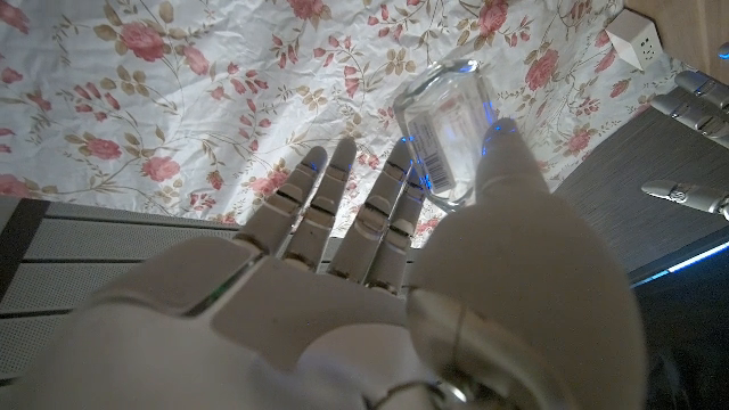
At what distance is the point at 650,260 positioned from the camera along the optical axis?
1333mm

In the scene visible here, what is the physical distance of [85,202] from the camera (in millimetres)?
536

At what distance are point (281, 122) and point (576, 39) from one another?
2.184ft

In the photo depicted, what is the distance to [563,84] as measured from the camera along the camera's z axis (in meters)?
0.654

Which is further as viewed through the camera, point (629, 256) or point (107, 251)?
point (629, 256)

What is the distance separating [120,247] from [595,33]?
74.48 inches

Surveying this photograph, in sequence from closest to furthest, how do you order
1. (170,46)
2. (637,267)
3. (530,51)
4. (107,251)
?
1. (170,46)
2. (530,51)
3. (107,251)
4. (637,267)

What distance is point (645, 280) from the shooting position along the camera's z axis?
132.4 cm

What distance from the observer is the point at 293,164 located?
0.603 meters

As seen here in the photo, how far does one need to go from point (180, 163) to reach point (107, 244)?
1.093 m

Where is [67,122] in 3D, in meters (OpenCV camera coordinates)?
(-0.492, -0.138, 0.418)

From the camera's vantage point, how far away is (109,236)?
47.46 inches

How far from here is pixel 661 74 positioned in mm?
668

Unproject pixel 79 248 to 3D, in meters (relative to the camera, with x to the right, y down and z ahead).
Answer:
(-1.289, 0.144, 1.138)

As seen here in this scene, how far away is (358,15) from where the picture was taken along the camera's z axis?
0.415 meters

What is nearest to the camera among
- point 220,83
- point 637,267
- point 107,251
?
point 220,83

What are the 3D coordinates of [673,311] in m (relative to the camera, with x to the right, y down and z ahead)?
(1.465, 0.434, 1.231)

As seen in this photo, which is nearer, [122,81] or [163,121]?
[122,81]

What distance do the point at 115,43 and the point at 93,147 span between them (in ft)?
0.649

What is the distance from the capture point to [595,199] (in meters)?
1.560

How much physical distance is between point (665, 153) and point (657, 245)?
466 millimetres

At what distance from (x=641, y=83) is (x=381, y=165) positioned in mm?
736

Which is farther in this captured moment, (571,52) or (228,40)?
(571,52)
